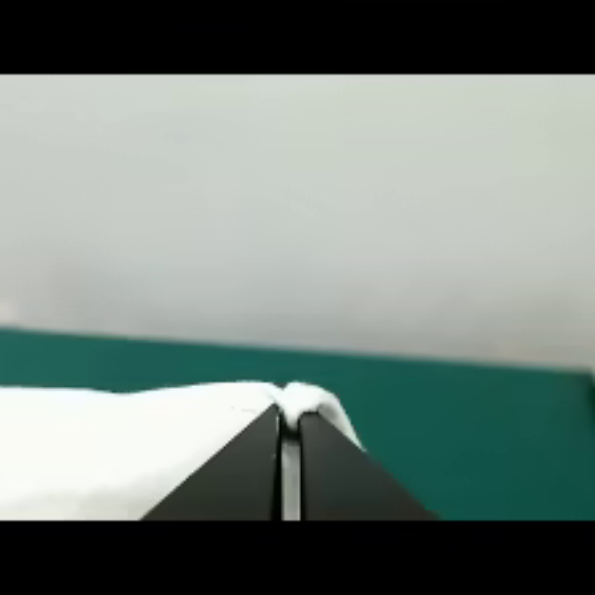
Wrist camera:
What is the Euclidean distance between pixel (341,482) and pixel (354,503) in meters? 0.009 m
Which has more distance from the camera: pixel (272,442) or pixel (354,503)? Pixel (272,442)
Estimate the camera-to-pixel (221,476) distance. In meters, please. 0.119 m
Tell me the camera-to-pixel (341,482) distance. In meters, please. 0.116 m
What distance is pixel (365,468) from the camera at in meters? 0.122 m
